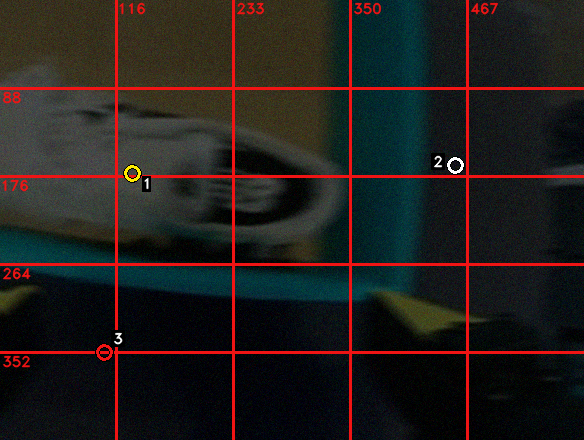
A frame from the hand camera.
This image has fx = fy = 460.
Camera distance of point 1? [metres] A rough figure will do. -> About 0.25 m from the camera.
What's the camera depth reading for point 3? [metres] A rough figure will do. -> 0.35 m, roughly.
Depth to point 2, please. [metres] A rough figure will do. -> Around 0.46 m.
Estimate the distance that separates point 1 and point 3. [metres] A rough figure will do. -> roughly 0.18 m
